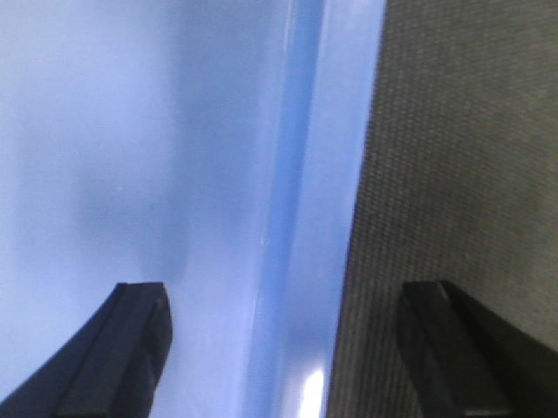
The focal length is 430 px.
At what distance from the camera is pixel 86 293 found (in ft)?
0.435

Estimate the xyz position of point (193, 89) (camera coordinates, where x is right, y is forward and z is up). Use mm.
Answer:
(-24, 123, 30)

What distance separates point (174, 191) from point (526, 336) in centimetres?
9.4

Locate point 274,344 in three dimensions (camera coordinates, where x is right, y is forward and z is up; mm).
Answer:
(-1, 131, -45)

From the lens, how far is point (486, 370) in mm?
81

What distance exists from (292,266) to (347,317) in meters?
0.028

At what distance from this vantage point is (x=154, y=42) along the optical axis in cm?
11.9

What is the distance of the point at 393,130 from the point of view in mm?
121

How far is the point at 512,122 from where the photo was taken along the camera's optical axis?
118 millimetres

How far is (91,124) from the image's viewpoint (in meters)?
0.126

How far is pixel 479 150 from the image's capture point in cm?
11.9

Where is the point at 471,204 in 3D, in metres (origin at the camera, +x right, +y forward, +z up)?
(0.054, 0.121, -0.003)

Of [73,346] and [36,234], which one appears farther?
[36,234]

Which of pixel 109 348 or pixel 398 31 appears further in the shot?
pixel 398 31

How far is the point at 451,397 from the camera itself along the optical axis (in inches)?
3.02

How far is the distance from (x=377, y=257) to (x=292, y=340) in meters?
0.034

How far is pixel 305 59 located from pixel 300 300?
64 mm

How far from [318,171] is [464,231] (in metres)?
0.047

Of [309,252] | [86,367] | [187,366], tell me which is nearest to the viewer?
[86,367]

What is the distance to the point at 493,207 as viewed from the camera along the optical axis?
0.400 ft

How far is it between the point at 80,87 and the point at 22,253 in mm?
54

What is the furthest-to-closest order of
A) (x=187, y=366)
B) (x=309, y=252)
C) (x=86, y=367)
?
(x=187, y=366) > (x=309, y=252) > (x=86, y=367)

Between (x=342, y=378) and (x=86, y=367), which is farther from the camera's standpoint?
(x=342, y=378)
